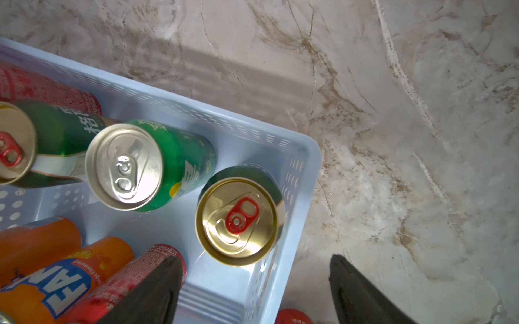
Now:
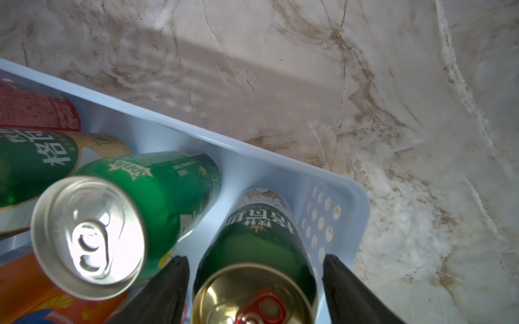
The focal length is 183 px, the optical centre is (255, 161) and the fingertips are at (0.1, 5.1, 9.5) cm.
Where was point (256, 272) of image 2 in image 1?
[240, 183]
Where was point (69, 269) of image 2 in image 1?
[107, 192]
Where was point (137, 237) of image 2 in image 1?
[156, 166]
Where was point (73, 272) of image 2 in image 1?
[109, 194]
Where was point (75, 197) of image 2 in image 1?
[116, 140]
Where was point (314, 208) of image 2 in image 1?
[290, 173]
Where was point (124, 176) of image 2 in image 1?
[149, 127]
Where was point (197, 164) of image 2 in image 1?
[197, 138]
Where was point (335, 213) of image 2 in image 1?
[300, 167]
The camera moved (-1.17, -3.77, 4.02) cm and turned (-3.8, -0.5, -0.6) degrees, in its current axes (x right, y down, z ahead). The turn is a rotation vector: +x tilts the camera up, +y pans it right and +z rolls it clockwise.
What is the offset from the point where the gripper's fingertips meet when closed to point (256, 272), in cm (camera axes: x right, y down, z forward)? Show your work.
Same point in image 1: (240, 183)
Lens distortion: small
Corrected for the turn = (240, 183) rotated by (3.8, 0.5, 0.6) degrees = (242, 171)
Parallax in y = 171 − 272 = -101 px
Pixels from centre = 171 − 161 = 10 px
Depth = (focal length × move down − pixels from centre × move ahead) / parallax = (183 × (-3.77) − 10 × 4.02) / (-101) = (-689.91 − 40.2) / (-101) = -730.11 / (-101) = 7.2 cm
Right of the camera ≈ 0.0 cm
Down from the camera ≈ 4.1 cm
From the fingertips = (right, down, depth) − fingertips = (0.0, 4.1, 7.2) − (0.1, 5.1, 9.5) = (-0.1, -1.0, -2.3) cm
Between the fingers? no
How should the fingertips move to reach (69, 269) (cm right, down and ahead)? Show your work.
Same point in image 1: (107, 192)
Lens distortion: small
Corrected for the turn = (107, 192) rotated by (3.8, 0.5, 0.6) degrees = (111, 178)
Parallax in y = 178 − 269 = -91 px
Pixels from centre = 178 − 161 = 17 px
Depth = (focal length × move down − pixels from centre × move ahead) / parallax = (183 × (-3.77) − 17 × 4.02) / (-91) = (-689.91 − 68.34) / (-91) = -758.25 / (-91) = 8.3 cm
Right of the camera ≈ -8.5 cm
Down from the camera ≈ 4.6 cm
From the fingertips = (right, down, depth) − fingertips = (-8.5, 4.6, 8.3) − (0.1, 5.1, 9.5) = (-8.6, -0.5, -1.2) cm
Between the fingers? no
